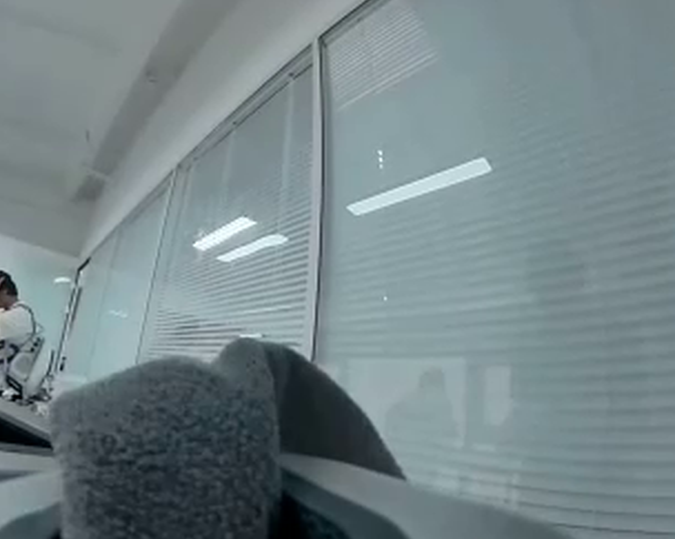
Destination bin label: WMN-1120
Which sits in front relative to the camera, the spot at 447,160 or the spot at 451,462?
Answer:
The spot at 451,462.
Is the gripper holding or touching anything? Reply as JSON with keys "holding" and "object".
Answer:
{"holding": false, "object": null}
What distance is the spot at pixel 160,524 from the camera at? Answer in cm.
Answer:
Roughly 5.2 centimeters.
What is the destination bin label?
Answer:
The destination bin label is WMN-1120.
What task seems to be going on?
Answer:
No clear task is visible, as the camera is just looking up at a glass wall with blinds in an office-like room.
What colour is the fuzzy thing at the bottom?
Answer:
Dark grey
